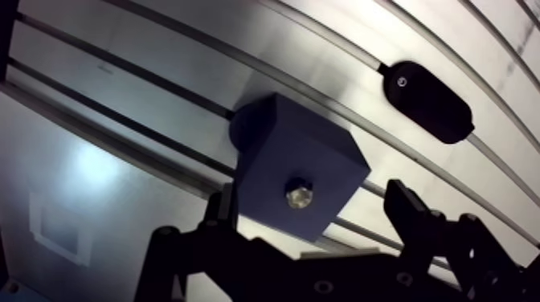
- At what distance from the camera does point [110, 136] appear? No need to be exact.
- 11 in or so.
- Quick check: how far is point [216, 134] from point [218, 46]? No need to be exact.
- Estimated: 3 in.
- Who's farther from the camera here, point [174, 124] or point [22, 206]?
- Point [22, 206].
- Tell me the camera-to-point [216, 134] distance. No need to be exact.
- Close to 11 in.
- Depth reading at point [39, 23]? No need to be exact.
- 9 in.
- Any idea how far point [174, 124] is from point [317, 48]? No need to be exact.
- 5 in or so.
